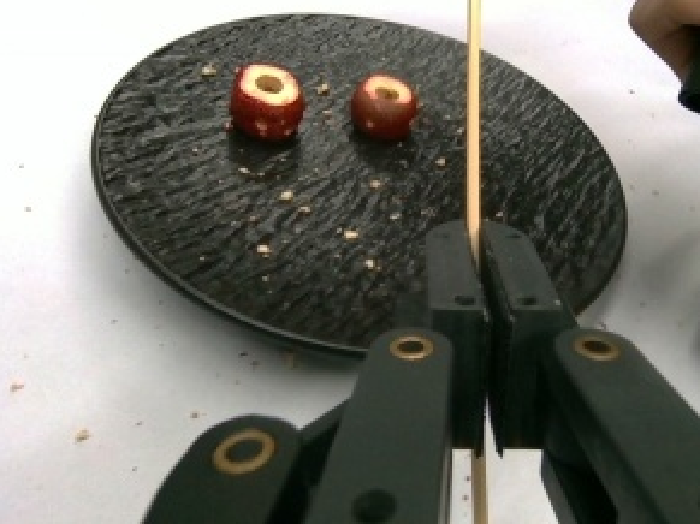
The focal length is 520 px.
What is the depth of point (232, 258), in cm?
16.2
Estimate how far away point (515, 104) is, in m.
0.265
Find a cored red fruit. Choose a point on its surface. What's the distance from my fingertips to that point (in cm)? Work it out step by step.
Where the fingertips would meet: at (463, 270), depth ≈ 11.4 cm
Cored red fruit: at (268, 99), depth ≈ 20.4 cm
Forward = object depth - fingertip depth = 20.4 - 11.4 = 9.0 cm
Right of the fingertips ≈ -6.9 cm
Down from the fingertips ≈ -6.1 cm
Distance = √(forward² + right² + down²) = √(9.0² + (-6.9)² + (-6.1)²) = 12.9 cm
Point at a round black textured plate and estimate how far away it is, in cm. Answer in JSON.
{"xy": [210, 193], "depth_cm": 18.4}
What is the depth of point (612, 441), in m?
0.055
